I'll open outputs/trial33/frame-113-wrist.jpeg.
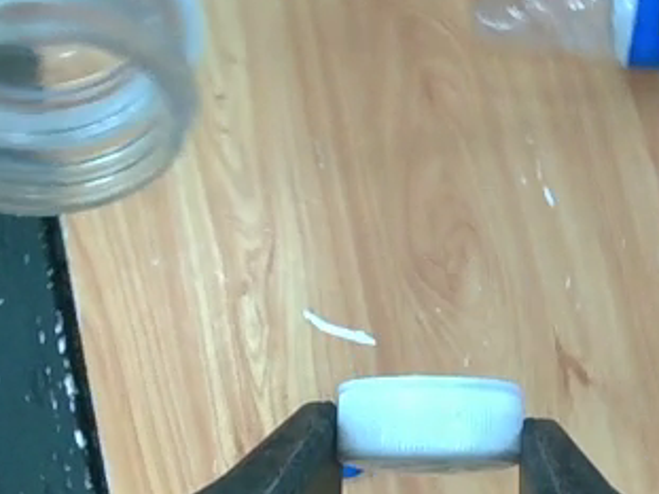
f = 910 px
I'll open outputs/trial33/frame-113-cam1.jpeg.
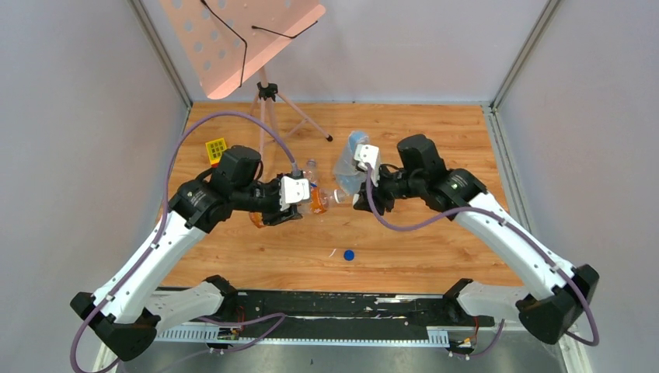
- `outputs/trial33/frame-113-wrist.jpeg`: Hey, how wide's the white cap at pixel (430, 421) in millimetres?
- 14 mm
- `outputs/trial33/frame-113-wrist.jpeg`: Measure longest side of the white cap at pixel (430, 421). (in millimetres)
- 29 mm
